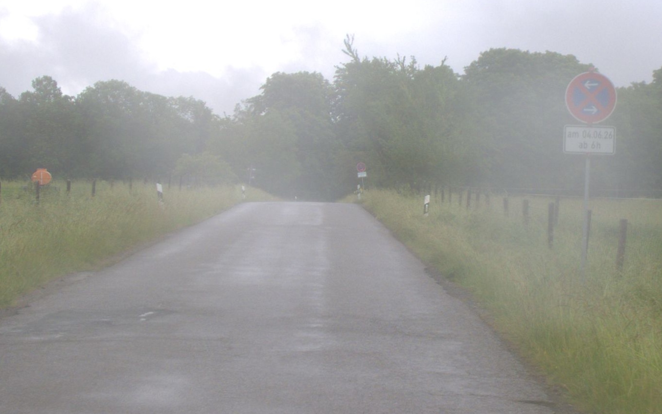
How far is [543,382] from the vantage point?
1333 cm

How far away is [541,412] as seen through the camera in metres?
11.5

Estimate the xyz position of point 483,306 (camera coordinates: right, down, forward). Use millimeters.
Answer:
(1810, 1172, 19874)

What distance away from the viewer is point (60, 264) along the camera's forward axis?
885 inches

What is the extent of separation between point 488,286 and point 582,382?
10.0 metres

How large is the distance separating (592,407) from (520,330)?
5.16 m

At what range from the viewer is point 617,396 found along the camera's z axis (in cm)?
1212

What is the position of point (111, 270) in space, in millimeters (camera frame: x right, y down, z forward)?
(-3217, 928, 24651)

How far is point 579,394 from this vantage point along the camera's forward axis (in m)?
12.9

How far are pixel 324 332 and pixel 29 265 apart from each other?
21.5ft

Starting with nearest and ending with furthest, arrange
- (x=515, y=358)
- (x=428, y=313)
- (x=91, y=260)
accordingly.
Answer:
(x=515, y=358), (x=428, y=313), (x=91, y=260)

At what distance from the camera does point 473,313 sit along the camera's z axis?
61.1 feet

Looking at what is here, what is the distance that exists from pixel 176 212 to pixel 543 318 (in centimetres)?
2298

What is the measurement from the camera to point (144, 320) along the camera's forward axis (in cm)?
1653

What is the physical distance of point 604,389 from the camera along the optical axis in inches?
486

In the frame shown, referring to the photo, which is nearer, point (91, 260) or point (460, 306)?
point (460, 306)

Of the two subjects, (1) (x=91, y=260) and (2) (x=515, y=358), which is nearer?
(2) (x=515, y=358)

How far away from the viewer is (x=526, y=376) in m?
13.5

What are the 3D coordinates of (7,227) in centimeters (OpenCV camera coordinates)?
(-503, 32, 2617)

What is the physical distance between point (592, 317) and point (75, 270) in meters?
12.2

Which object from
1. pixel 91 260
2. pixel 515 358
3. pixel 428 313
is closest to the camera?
pixel 515 358

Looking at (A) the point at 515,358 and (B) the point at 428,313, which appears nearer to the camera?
(A) the point at 515,358

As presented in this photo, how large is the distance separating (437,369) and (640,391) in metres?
2.02
